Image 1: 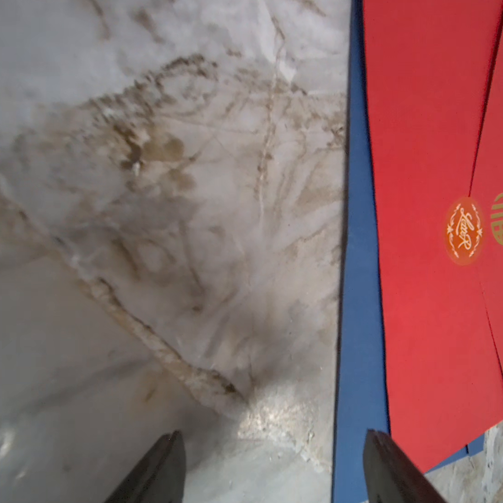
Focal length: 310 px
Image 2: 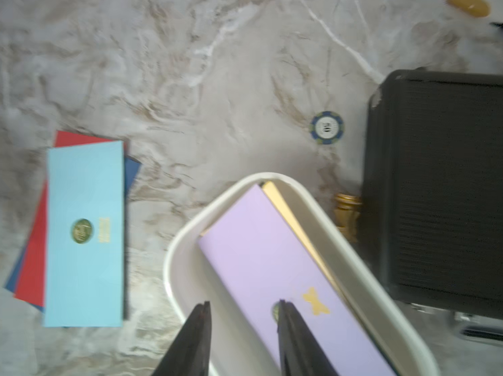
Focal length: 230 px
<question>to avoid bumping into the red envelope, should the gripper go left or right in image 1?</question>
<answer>left</answer>
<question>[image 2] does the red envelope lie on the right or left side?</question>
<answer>left</answer>
